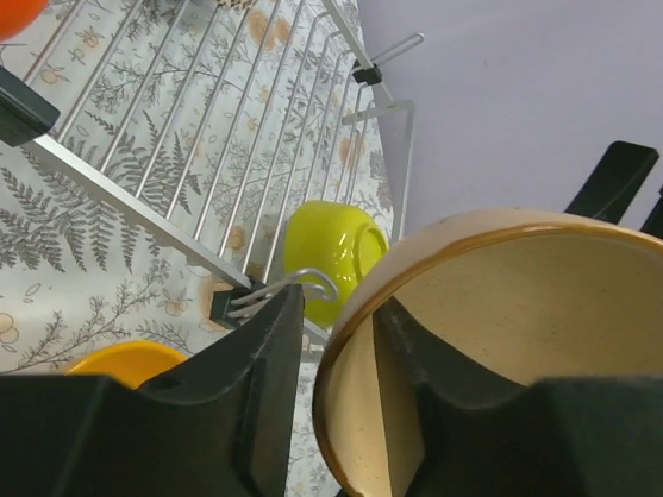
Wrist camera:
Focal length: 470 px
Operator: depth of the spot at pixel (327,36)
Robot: Approx. 55.3cm
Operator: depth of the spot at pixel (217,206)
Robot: Approx. 37.1cm
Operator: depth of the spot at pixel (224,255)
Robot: Approx. 37.3cm
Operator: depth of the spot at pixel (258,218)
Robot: Approx. 41.0cm
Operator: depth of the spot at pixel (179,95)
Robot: Approx. 34.5cm
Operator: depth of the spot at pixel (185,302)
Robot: Approx. 33.4cm
